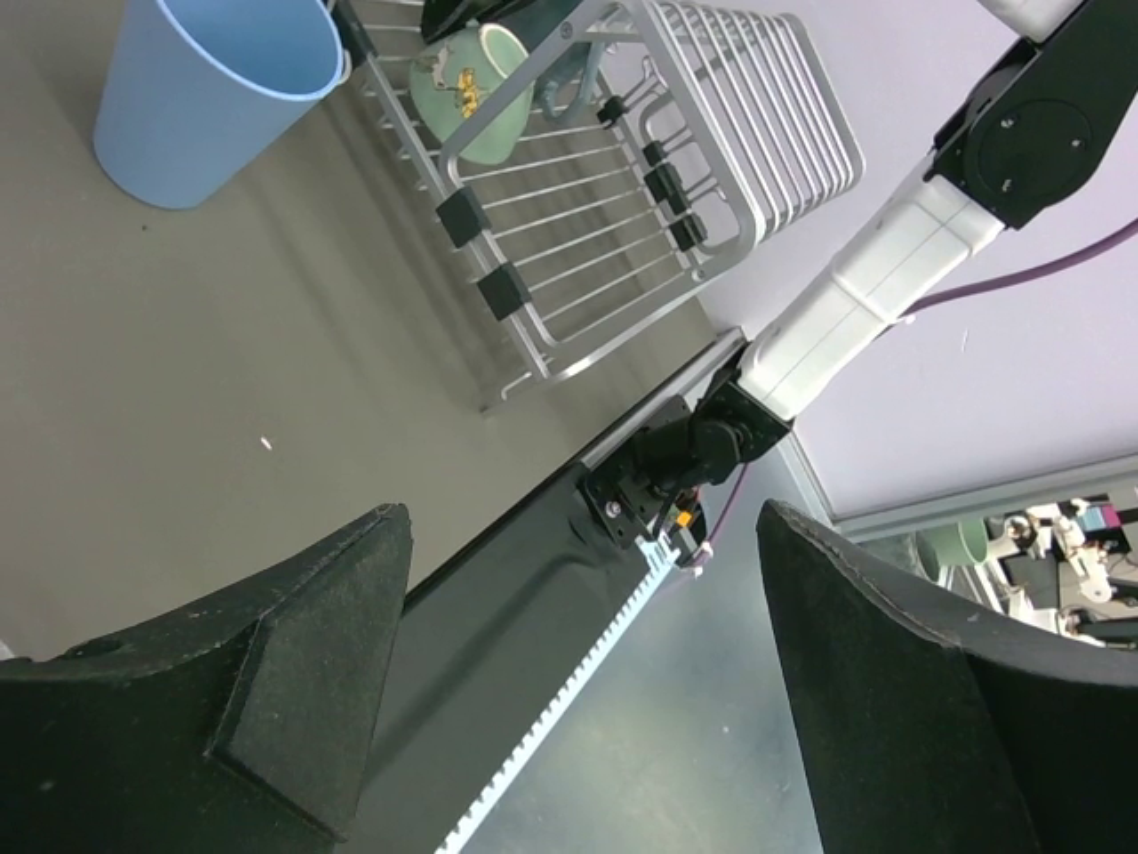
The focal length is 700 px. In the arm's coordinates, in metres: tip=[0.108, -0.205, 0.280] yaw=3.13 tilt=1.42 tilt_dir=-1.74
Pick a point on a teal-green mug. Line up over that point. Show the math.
Teal-green mug: at (464, 66)
Where the gripper would land: (165, 655)
Gap right in the image ≈ 0.060 m
Gap up in the image ≈ 0.386 m
Image right, in the arm's axes = (cos(yaw), sin(yaw)) = (cos(3.13), sin(3.13)) = (-1.000, 0.012)
Image up, in the arm's axes = (-sin(yaw), cos(yaw)) = (-0.012, -1.000)
Move = gap right * image right + gap up * image up = 0.060 * (-1.000, 0.012) + 0.386 * (-0.012, -1.000) = (-0.065, -0.385) m
New position = tip + move = (0.108, -0.205) + (-0.065, -0.385) = (0.043, -0.590) m
Distance to move = sqrt((-0.065)^2 + (-0.385)^2) = 0.390 m
Already lined up (within 0.02 m)? 0.390 >= 0.02, so no
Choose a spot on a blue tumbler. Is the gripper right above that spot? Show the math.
Blue tumbler: at (210, 79)
Where the gripper would land: (165, 655)
Gap right in the image ≈ -0.076 m (measured in the arm's xy plane; from this camera angle, the point appears right of the landing spot)
Gap up in the image ≈ 0.210 m
Image right, in the arm's axes = (cos(yaw), sin(yaw)) = (cos(3.13), sin(3.13)) = (-1.000, 0.012)
Image up, in the arm's axes = (-sin(yaw), cos(yaw)) = (-0.012, -1.000)
Move = gap right * image right + gap up * image up = -0.076 * (-1.000, 0.012) + 0.210 * (-0.012, -1.000) = (0.073, -0.211) m
New position = tip + move = (0.108, -0.205) + (0.073, -0.211) = (0.181, -0.416) m
Distance to move = sqrt(0.073^2 + (-0.211)^2) = 0.223 m
Lined up (within 0.02 m)? 0.223 >= 0.02, so no
